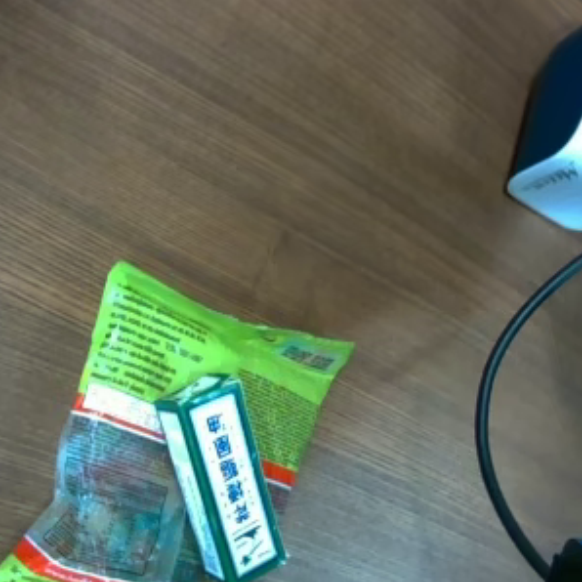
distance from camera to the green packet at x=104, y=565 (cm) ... 28.2
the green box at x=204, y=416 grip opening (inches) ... 1.5
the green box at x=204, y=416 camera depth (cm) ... 28.4
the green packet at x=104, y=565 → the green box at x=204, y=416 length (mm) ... 79
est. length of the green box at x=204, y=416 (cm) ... 9.6
